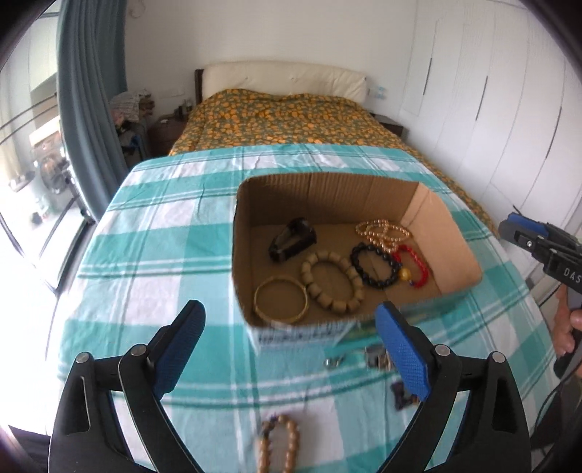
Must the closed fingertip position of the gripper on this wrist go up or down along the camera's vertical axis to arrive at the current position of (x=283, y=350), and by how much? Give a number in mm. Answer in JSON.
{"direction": "down", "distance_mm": 80}

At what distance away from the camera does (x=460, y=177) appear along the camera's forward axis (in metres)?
1.666

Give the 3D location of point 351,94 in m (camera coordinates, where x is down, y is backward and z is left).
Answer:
(-1.549, -1.945, -0.666)

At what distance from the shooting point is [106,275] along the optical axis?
10.36 inches

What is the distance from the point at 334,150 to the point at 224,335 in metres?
0.566

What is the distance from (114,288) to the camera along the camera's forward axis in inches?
9.88

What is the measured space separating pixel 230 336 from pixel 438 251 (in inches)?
12.61

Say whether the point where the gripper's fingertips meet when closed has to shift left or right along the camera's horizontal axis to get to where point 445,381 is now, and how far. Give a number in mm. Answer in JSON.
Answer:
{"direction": "right", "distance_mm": 51}

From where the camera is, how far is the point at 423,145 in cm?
207.8

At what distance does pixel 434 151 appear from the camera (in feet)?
6.328

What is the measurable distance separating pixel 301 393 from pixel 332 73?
8.091ft

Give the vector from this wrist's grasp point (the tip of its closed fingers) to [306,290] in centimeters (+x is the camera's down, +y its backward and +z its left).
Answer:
(2.5, -13.8, -2.1)

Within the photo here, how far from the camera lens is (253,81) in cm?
169.4

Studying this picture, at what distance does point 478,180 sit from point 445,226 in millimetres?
1969

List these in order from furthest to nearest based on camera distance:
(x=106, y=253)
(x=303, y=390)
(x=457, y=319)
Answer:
(x=106, y=253) → (x=457, y=319) → (x=303, y=390)

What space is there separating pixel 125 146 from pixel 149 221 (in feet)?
5.776

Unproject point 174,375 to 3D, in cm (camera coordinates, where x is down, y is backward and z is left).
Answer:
(5.4, -6.9, 4.6)

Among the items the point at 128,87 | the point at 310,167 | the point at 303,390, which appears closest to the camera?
the point at 303,390

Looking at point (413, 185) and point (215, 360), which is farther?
point (413, 185)

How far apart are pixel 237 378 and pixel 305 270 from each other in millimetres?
152

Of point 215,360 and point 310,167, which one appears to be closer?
point 215,360

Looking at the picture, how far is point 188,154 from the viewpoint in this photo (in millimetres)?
556

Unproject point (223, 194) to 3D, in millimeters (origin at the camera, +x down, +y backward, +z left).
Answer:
(-90, -416, 127)

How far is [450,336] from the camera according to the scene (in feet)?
0.766

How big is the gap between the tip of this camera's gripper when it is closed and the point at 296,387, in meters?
0.135

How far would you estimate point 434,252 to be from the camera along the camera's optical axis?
30.5 centimetres

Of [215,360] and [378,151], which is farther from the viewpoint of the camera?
[378,151]
